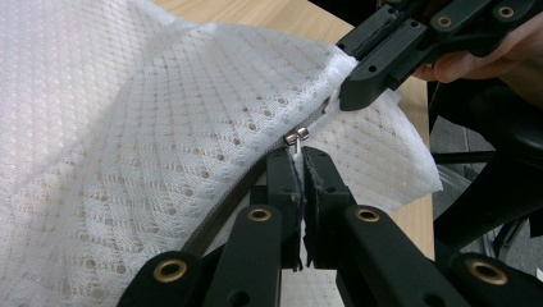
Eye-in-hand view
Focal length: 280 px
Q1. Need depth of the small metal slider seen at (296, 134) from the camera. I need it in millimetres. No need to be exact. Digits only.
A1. 105

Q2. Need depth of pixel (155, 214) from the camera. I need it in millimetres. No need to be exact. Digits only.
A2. 103

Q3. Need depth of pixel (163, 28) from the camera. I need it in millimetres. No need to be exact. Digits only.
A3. 214

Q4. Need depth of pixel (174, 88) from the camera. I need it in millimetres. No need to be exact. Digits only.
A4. 152

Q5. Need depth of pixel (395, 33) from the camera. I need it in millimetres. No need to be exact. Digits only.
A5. 122

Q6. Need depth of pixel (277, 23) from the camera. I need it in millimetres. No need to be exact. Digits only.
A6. 283

